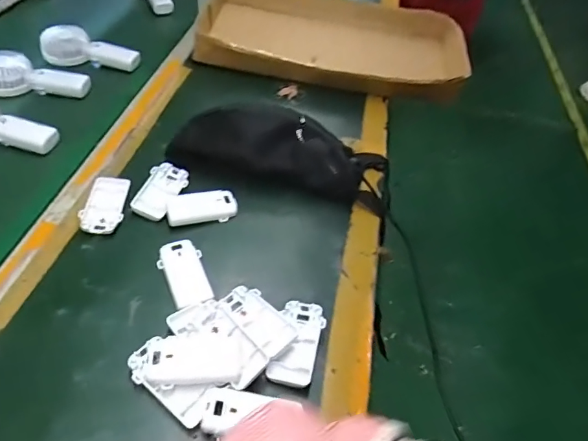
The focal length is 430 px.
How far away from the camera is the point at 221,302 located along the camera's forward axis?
48.3 cm

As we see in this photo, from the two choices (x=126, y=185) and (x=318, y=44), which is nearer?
(x=126, y=185)

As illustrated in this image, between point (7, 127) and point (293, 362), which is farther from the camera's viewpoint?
point (7, 127)

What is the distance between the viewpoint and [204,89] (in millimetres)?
840

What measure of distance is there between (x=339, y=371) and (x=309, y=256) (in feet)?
0.515

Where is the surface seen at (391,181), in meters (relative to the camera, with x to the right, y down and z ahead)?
(0.473, -0.188, 2.178)

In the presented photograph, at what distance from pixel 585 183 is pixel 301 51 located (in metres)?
1.953

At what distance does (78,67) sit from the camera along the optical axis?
2.659 feet

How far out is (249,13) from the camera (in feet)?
3.491

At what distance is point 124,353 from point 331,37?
0.948 metres

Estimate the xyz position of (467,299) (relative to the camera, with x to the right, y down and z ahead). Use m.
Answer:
(0.772, 0.359, 2.000)

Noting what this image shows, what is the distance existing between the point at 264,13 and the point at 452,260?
1.398m

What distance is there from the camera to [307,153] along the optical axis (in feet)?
1.994

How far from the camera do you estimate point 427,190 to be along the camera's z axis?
2062 millimetres

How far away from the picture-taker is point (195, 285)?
49.0 cm

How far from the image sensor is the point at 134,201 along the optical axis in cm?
55.4

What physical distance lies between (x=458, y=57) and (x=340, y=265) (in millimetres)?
660

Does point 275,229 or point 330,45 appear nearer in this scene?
point 275,229

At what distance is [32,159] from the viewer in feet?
2.062

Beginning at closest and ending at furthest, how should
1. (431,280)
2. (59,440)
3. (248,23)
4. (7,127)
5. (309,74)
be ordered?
(59,440) → (7,127) → (309,74) → (248,23) → (431,280)

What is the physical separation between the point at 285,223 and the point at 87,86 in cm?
45.1

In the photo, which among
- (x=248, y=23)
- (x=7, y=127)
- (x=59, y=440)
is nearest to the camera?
(x=59, y=440)

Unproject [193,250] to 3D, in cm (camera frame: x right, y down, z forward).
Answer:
(-12.4, 3.7, 51.7)
